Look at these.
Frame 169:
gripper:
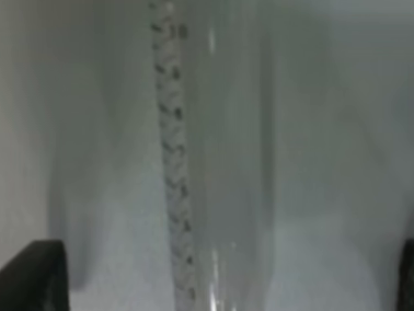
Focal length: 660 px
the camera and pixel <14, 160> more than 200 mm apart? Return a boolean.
false
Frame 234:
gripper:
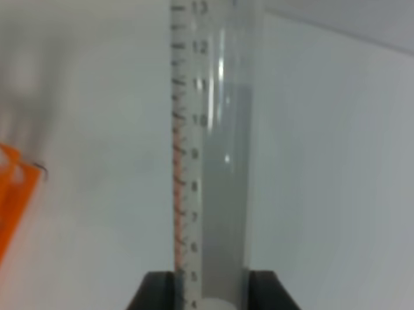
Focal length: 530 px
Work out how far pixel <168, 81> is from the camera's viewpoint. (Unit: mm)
approx. 436 mm
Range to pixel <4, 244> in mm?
approx. 378 mm
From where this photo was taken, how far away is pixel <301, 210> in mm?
approx. 411 mm
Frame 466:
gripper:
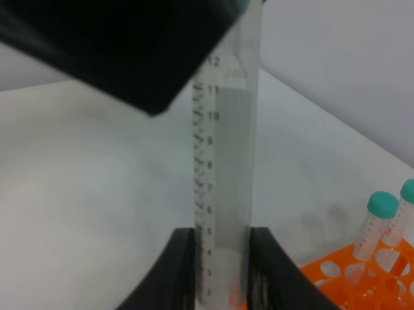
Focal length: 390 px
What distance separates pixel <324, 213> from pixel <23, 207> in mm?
approx. 336 mm
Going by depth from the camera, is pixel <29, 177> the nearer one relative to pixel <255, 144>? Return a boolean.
true
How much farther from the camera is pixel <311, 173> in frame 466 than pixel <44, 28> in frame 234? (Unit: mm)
73 mm
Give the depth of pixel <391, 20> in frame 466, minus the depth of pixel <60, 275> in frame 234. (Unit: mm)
134 mm
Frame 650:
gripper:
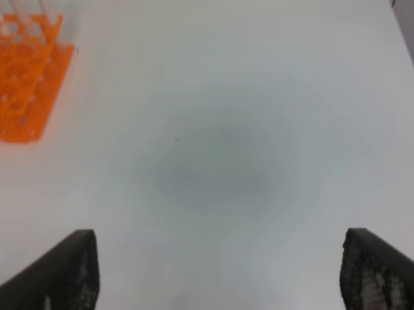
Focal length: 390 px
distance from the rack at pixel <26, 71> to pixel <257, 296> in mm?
approx. 351 mm
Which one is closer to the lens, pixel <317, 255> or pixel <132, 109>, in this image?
pixel <317, 255>
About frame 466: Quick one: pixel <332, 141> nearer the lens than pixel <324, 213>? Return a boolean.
false
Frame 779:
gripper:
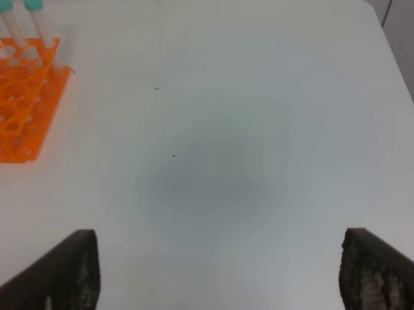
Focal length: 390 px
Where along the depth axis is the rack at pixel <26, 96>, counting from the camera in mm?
approx. 454 mm
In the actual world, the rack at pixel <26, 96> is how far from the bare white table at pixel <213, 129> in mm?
approx. 223 mm
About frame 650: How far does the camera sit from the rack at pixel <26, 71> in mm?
approx. 451 mm
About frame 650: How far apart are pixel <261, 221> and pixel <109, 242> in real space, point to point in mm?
approx. 151 mm
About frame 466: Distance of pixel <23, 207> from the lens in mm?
approx. 421 mm
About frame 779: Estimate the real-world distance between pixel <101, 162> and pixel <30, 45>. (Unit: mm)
approx. 187 mm
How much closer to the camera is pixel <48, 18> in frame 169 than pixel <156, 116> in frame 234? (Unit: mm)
309 mm
